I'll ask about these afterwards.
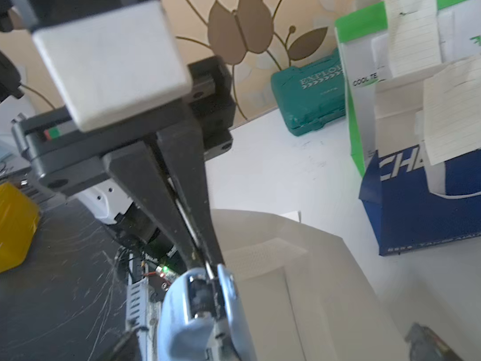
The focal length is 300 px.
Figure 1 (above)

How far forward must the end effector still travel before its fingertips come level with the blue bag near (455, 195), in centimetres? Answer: 28 cm
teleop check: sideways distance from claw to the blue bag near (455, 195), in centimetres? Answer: 24 cm to the right
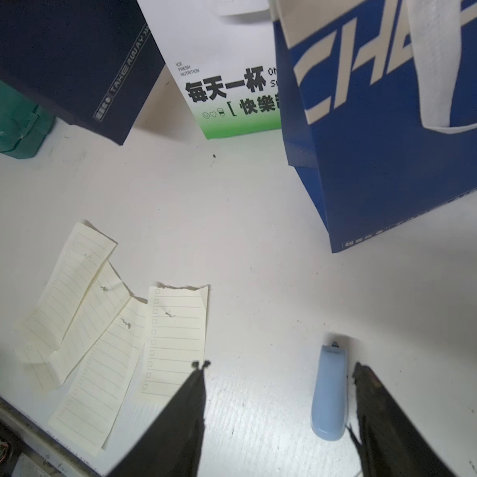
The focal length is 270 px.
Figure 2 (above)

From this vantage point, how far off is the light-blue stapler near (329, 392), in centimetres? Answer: 20 cm
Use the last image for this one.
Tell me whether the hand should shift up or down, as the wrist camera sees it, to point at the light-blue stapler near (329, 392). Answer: down
